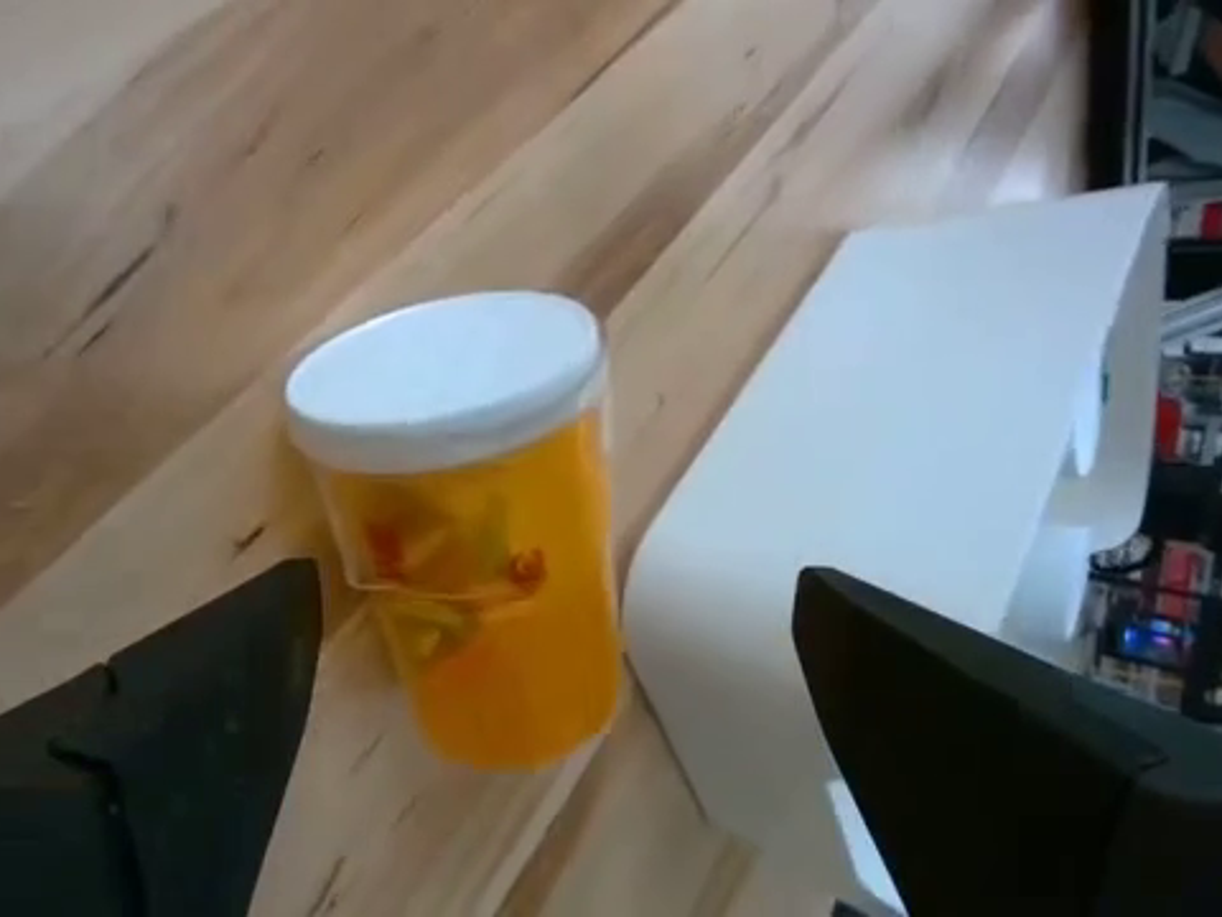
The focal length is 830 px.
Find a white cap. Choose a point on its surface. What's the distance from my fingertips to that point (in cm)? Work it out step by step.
Where the fingertips would meet: pixel (571, 609), depth ≈ 11.0 cm
White cap: pixel (464, 373), depth ≈ 10.8 cm
Ahead = object depth − fingertip depth = 10.8 − 11.0 = -0.2 cm
Right of the fingertips ≈ -1.4 cm
Down from the fingertips ≈ -3.1 cm
Distance = √(ahead² + right² + down²) = √((-0.2)² + (-1.4)² + (-3.1)²) = 3.4 cm
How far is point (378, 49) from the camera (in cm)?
13.2
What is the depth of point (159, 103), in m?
0.108
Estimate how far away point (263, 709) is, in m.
0.086
